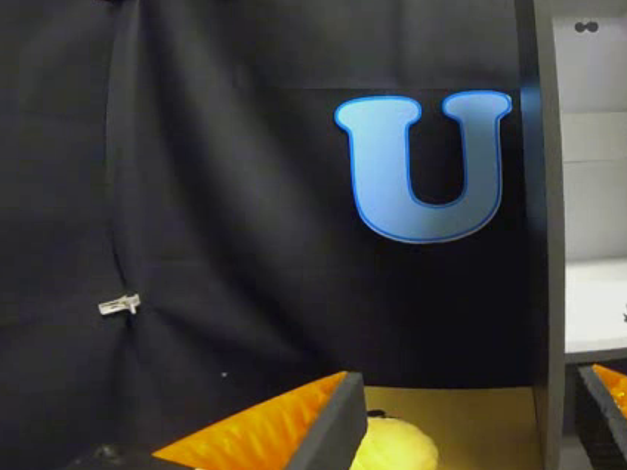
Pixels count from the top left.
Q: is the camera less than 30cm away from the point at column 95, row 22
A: no
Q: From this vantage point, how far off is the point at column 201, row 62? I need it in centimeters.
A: about 89.2cm
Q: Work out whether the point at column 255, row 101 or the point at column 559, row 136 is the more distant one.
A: the point at column 255, row 101
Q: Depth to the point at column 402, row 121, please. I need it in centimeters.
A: about 81.8cm
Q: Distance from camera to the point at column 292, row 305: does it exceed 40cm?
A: yes
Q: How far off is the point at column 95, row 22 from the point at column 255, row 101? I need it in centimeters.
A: about 41.4cm
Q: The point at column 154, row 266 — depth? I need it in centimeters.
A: about 98.5cm
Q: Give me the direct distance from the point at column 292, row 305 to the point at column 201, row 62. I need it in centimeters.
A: about 57.5cm
